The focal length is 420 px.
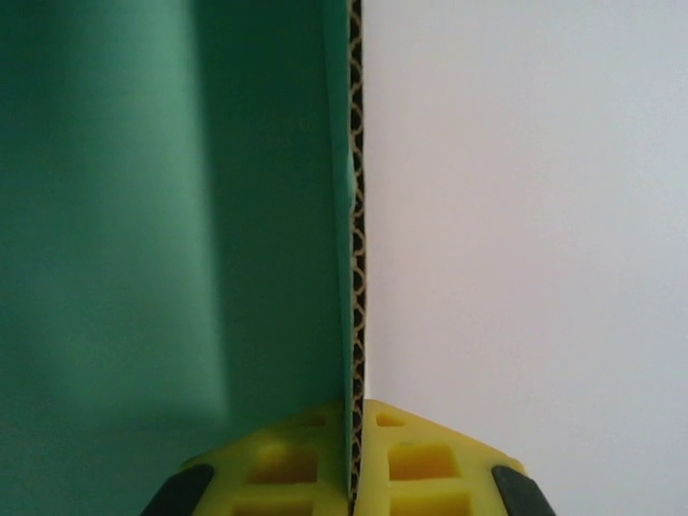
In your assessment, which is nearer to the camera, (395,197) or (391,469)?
(391,469)

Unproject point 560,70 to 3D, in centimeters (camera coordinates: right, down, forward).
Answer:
(22.2, -19.4, 43.1)

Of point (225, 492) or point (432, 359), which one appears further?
point (432, 359)

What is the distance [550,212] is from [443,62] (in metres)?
0.20

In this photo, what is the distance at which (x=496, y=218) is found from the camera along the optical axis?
1.609ft

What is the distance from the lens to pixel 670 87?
40.8 centimetres

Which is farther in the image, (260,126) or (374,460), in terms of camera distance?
(260,126)

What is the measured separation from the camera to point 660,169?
429 mm

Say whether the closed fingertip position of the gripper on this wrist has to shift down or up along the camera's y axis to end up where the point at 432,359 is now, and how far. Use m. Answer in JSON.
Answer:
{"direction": "down", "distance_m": 0.101}

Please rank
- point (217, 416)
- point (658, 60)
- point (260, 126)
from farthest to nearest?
point (658, 60), point (217, 416), point (260, 126)

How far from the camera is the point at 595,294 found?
0.48 m

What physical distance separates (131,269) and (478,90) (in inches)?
17.66

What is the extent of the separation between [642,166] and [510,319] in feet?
0.72

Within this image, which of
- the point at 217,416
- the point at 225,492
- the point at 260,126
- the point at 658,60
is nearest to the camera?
the point at 225,492

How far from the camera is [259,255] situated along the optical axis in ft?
0.31

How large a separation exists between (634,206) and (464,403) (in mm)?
317

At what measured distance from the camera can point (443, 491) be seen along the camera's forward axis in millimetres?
58

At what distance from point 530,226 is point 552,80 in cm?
15.7

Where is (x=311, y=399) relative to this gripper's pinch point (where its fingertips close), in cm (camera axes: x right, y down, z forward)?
(-0.9, -0.3, 0.4)

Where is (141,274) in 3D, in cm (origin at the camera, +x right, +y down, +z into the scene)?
(-5.0, 0.4, 10.2)

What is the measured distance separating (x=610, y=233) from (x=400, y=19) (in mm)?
331

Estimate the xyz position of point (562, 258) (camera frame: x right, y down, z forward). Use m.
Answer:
(0.249, 0.001, 0.481)

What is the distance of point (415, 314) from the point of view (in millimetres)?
554

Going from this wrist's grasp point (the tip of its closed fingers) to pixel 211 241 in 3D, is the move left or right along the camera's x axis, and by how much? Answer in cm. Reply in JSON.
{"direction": "left", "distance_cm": 3.3}

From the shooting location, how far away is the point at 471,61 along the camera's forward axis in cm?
45.3

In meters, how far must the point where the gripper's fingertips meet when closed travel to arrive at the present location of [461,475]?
0.04

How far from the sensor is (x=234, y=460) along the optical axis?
0.213 feet
